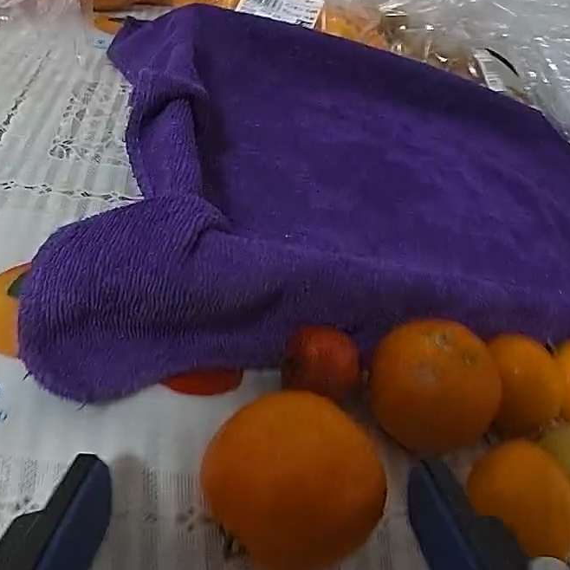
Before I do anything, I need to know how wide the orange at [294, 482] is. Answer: 35 mm.
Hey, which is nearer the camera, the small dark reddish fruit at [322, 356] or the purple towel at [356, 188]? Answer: The small dark reddish fruit.
